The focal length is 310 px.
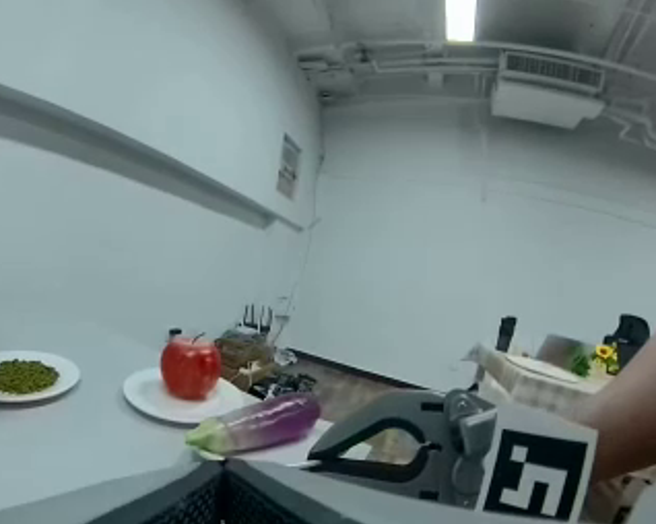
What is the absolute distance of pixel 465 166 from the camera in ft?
10.580

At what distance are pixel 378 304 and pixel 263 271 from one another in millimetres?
1235

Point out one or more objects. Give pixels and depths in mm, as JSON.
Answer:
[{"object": "eggplant", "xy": [265, 426], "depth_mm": 255}]

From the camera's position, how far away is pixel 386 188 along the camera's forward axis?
11.135ft

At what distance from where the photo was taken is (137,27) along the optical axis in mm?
1192

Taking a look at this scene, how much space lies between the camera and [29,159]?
0.902 meters

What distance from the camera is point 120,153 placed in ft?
4.474

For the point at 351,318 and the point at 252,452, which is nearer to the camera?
the point at 252,452

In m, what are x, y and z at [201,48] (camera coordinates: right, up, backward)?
(-0.670, 1.332, -1.647)

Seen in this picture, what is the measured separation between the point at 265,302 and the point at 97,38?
2.540 m

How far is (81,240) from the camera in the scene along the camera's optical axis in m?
1.187

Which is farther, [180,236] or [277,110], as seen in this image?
[277,110]

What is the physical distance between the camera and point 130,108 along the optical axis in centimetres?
124.5

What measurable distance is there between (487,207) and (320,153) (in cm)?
182.0

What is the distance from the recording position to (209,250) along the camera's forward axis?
7.173 feet

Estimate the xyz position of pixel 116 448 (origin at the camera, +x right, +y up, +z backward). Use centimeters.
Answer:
(-17.6, -16.4, -19.8)

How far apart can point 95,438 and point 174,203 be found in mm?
1835

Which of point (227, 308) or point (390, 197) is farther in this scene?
point (390, 197)
